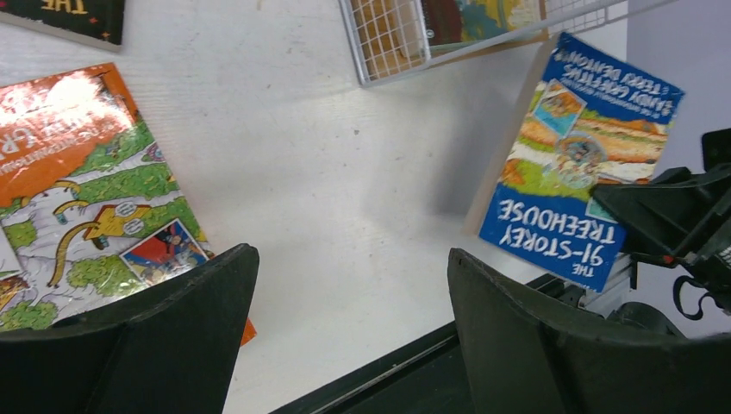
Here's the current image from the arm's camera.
(1) To keep the blue book seen at (584,140) from colliding with the orange book seen at (103,235), which sideways direction in the image should it not be moved, left or right?
Solution: Left
(2) Measuring the gap starting at the gripper and ending at the blue book seen at (584,140), which direction would the ruler point, from the camera's view, right or left?
Solution: Right
(3) If depth keying removed only the more distant of the orange book seen at (103,235) and the blue book seen at (584,140), would the blue book seen at (584,140) stay in the picture?
Solution: No
